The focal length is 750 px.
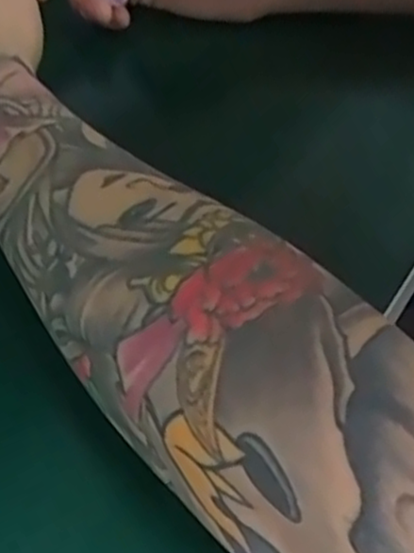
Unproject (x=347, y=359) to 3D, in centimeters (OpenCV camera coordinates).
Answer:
(3.2, 1.9, 17.0)

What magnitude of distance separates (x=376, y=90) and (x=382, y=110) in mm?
18

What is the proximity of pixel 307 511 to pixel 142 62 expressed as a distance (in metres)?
0.33

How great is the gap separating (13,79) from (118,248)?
0.370 feet

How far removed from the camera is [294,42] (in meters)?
0.45

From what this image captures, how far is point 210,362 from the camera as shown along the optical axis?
18.3 cm

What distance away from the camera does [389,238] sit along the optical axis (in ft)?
1.93

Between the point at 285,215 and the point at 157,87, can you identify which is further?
the point at 285,215

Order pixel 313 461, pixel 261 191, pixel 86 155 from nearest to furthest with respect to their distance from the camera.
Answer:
pixel 313 461
pixel 86 155
pixel 261 191

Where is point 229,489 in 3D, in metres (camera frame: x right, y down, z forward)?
(0.006, 0.052, 0.181)

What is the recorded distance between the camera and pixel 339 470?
15.7 cm

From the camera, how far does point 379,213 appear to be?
57.3 cm

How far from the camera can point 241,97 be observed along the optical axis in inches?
17.82

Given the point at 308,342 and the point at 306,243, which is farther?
the point at 306,243

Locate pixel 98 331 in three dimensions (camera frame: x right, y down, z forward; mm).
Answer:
(-31, 16, 213)

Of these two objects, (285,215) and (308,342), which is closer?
(308,342)

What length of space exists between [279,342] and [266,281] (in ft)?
0.07

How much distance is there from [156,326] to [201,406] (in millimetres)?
26

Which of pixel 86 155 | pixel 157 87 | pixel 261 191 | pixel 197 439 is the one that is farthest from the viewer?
pixel 261 191

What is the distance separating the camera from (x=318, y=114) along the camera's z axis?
0.50 metres

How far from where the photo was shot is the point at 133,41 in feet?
1.44

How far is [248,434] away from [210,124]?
0.999ft

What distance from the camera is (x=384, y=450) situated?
0.502 ft
